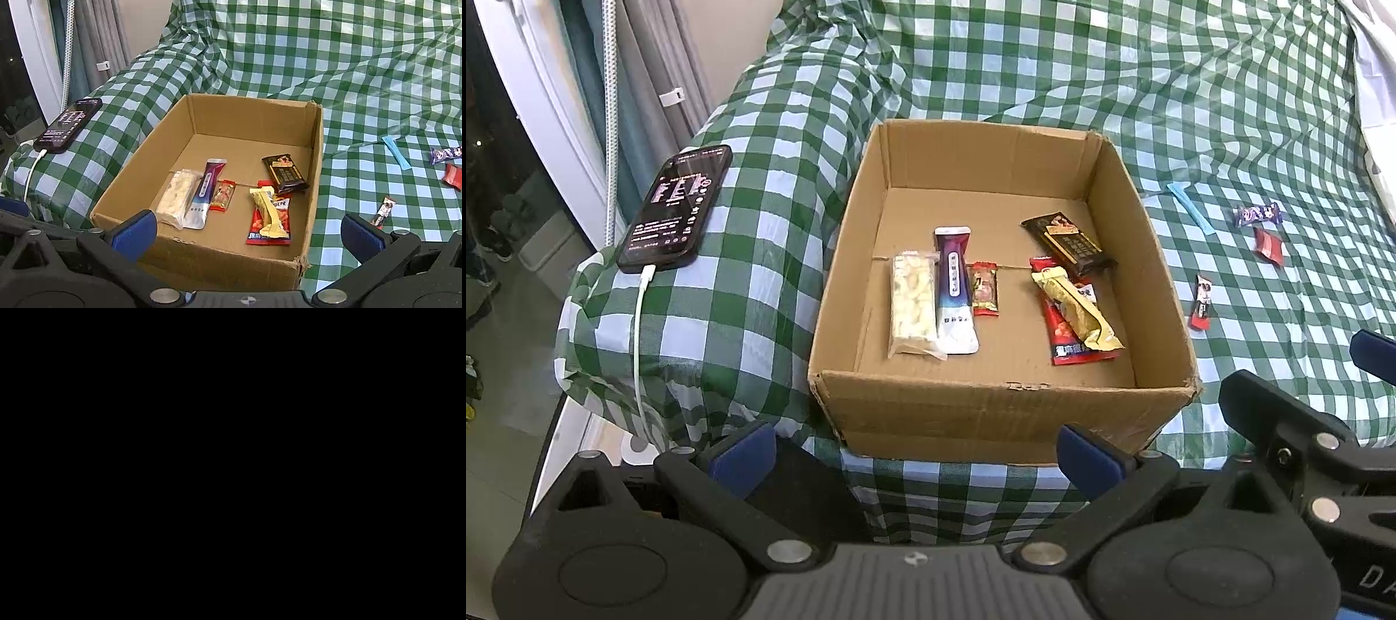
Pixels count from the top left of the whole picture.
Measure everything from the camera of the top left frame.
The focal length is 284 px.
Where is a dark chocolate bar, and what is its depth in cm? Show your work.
Pixel: (285, 173)
Endpoints: (271, 179), (297, 168)
Apparent span = sqrt((297 - 271)**2 + (179 - 168)**2) = 28 px
Real span ~ 4.9 cm
Distance = focal length * real span / apparent span = 284 * 4.9 / 28 = 49.7 cm
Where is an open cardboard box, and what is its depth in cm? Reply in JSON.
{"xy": [214, 257], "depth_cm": 28.1}
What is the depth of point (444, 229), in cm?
38.5
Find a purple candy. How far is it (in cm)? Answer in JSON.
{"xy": [449, 154], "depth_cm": 51.2}
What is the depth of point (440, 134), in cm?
58.9
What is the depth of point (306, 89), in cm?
68.1
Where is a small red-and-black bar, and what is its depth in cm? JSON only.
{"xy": [386, 210], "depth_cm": 43.7}
